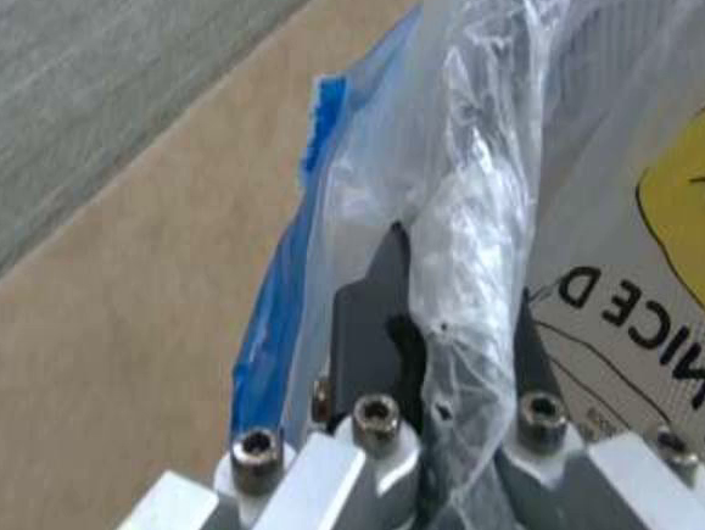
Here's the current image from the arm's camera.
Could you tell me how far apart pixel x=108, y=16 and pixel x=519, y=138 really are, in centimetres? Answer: 75.2cm
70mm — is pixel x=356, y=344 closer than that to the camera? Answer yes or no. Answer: No.
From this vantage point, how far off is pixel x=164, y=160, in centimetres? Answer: It's 65.2cm away.
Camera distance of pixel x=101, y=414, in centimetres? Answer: 49.7cm, roughly.
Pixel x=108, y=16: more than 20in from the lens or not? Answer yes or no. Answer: Yes.
